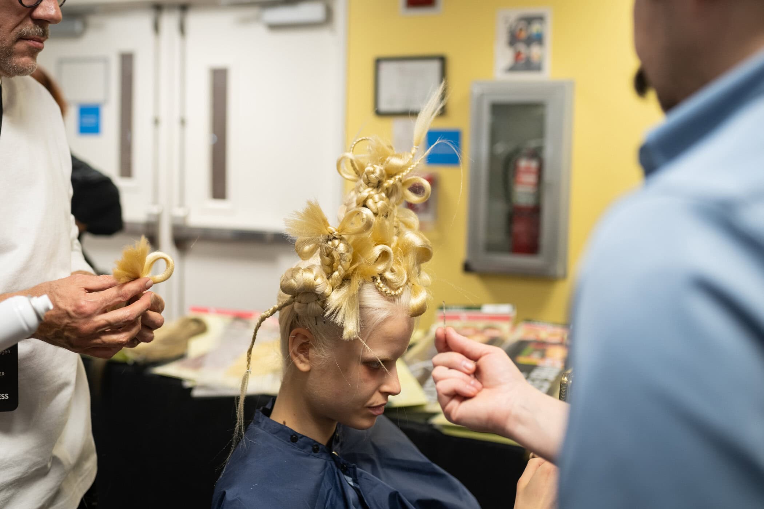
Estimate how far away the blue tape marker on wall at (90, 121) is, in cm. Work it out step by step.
Endpoints: (89, 104), (89, 134)
True span ≈ 20.7 cm
Apparent span = 134 − 104 = 30 px
Focal length ≈ 640 px
Depth = focal length × true span ÷ apparent span = 640 × 20.7 ÷ 30 = 441.6 cm
